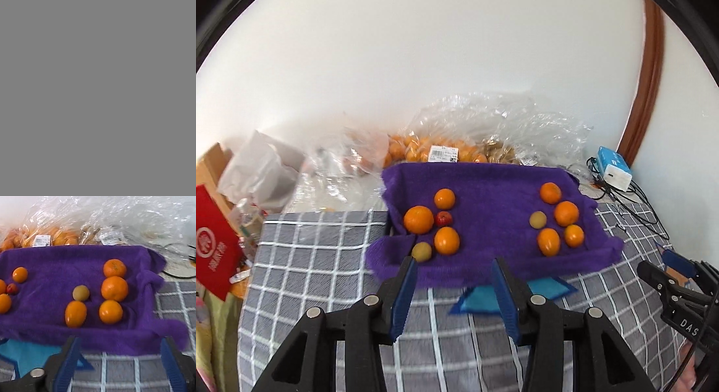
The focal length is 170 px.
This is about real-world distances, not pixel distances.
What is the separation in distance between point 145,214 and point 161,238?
73mm

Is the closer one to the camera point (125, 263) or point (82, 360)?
point (82, 360)

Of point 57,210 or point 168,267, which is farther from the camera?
point 57,210

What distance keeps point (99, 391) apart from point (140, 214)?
37.0 centimetres

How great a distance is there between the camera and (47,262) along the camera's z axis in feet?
1.21

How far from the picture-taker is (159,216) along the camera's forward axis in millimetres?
357

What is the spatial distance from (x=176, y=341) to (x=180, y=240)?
0.28 metres

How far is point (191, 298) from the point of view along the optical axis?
0.27 metres

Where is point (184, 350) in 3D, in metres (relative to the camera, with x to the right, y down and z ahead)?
(0.118, 0.080, 0.209)

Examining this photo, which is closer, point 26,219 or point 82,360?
point 82,360

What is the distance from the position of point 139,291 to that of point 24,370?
0.688 ft

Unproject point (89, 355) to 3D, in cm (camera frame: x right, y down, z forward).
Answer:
(-1.3, 8.3, 22.4)

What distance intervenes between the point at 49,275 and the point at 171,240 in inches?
11.60

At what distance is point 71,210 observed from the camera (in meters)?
0.41

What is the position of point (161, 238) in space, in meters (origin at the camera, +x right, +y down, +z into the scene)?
(0.153, -0.139, 0.391)

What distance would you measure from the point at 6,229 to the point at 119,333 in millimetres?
441

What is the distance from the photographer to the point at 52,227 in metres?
0.42

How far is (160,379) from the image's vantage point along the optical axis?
18.7 centimetres

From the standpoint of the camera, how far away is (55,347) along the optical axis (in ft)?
0.77

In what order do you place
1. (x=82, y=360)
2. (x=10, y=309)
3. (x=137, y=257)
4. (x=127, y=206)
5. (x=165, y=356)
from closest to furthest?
1. (x=165, y=356)
2. (x=82, y=360)
3. (x=10, y=309)
4. (x=137, y=257)
5. (x=127, y=206)

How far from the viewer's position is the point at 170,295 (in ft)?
0.93

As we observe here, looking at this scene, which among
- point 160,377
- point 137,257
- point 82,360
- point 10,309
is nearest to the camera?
point 160,377

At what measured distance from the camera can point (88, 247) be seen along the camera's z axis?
0.35 metres
